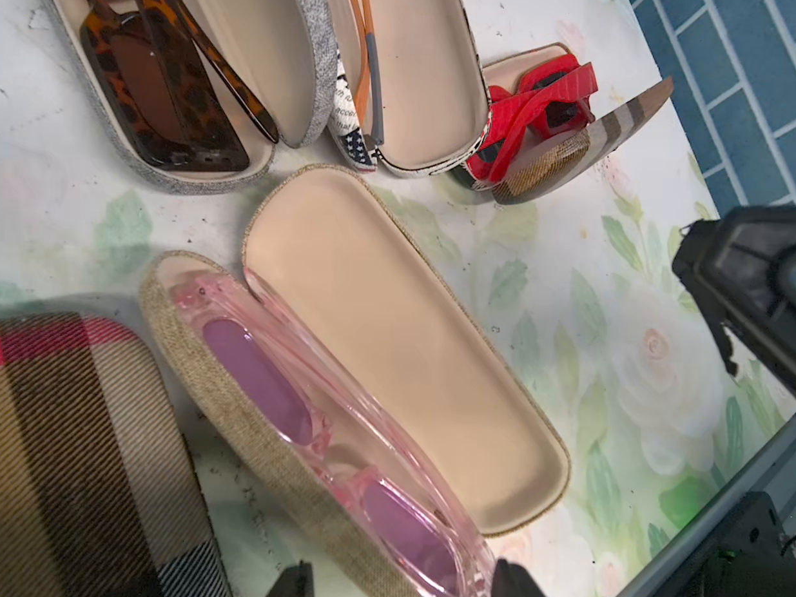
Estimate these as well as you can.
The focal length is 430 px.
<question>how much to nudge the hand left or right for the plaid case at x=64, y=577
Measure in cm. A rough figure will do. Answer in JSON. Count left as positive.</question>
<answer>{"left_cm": 8}</answer>
